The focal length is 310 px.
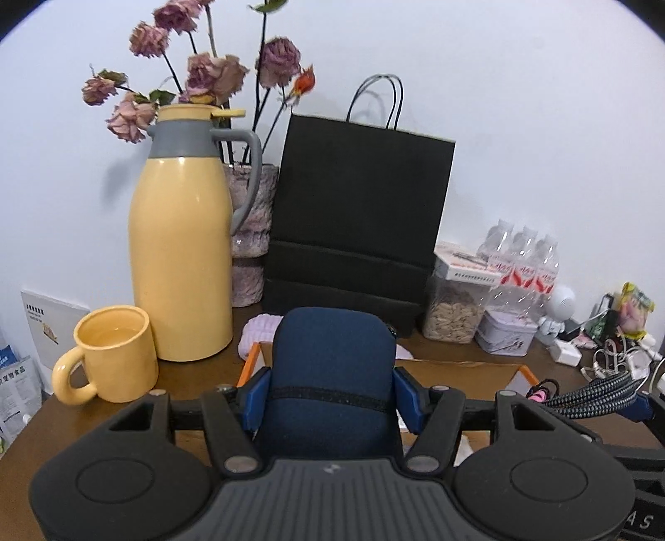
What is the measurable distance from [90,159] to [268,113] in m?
0.46

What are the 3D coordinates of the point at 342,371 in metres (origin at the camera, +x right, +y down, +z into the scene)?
(0.004, 0.029, 0.124)

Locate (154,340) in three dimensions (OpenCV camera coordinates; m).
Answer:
(-0.221, 0.049, 0.336)

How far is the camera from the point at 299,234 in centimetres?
46.0

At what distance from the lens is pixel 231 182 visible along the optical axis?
41.0cm

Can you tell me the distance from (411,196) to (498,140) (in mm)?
255

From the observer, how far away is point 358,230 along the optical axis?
17.75 inches

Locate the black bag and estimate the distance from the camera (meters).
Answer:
(357, 216), 0.443 meters

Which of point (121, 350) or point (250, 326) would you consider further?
point (250, 326)

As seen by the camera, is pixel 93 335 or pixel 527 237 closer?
pixel 93 335

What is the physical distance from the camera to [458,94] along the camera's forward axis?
438 millimetres

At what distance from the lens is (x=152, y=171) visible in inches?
10.92

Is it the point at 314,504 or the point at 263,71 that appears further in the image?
the point at 263,71

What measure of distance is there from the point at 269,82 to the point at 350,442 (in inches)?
15.49

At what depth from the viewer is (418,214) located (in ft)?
1.41

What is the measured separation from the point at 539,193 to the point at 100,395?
792mm

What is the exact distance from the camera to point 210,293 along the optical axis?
351mm

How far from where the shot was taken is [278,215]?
0.45m

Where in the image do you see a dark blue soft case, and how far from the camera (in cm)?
(331, 374), 12.3 cm

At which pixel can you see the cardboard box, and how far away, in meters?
(457,368), 0.328 meters
